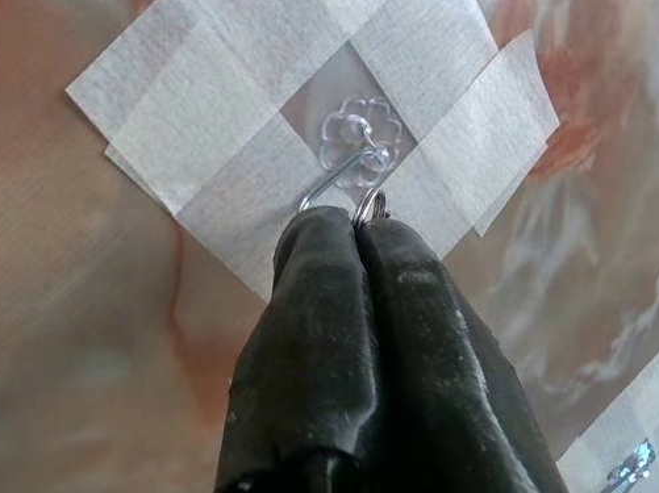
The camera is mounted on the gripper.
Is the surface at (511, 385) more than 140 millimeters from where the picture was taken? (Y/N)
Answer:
N
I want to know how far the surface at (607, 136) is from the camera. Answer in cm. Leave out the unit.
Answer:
18.2
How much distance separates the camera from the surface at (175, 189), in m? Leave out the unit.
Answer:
0.116
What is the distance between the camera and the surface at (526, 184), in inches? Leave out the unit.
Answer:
6.6
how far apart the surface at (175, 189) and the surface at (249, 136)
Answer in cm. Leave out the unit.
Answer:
2.1
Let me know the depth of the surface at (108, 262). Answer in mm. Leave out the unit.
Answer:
114
